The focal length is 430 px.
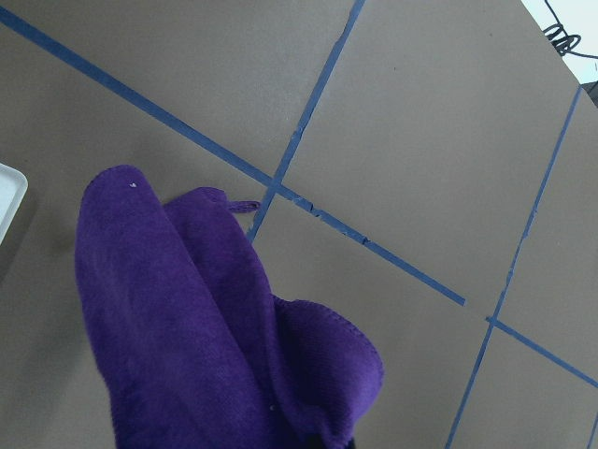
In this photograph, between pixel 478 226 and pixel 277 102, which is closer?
pixel 277 102

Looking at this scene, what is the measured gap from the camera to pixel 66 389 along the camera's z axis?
1.117 ft

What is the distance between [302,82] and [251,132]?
7.5cm

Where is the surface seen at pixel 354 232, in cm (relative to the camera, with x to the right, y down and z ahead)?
(6.0, 0.6, 47.5)

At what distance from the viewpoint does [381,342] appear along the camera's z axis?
50.8cm

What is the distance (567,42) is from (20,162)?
0.808 meters

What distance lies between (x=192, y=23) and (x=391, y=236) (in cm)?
30.0

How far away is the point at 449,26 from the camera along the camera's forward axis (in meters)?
0.523

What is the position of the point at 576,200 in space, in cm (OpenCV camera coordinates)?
(45.1, -4.3, 70.4)

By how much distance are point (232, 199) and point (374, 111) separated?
19.1cm

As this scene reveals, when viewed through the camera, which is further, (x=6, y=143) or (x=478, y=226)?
(x=478, y=226)

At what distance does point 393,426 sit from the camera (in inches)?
20.83

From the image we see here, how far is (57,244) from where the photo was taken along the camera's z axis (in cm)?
32.9

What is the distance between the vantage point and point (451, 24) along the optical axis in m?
0.525

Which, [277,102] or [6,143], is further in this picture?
[277,102]

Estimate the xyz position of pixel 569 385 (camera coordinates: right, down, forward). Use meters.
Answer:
(0.463, 0.272, 0.741)

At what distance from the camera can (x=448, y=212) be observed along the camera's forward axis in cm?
54.8

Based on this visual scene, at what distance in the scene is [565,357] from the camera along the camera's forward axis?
0.727 meters

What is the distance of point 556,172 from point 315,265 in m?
0.453

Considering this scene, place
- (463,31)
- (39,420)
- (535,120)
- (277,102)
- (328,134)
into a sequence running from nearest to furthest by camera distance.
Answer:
(39,420) < (277,102) < (328,134) < (463,31) < (535,120)

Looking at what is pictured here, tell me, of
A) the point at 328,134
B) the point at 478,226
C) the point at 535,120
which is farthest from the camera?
the point at 535,120

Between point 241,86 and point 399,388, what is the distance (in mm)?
392

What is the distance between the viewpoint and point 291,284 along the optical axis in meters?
0.439
